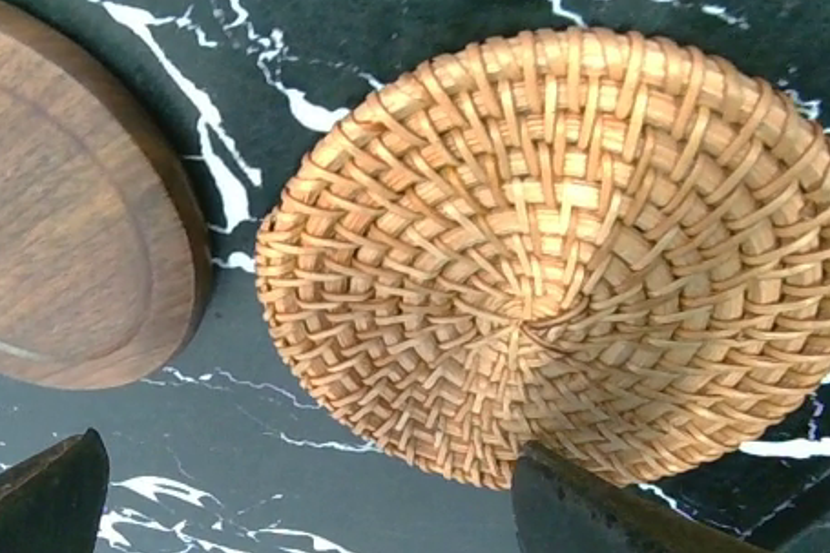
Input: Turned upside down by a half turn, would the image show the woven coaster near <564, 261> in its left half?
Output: yes
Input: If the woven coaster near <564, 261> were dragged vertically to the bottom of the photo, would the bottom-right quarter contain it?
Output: yes
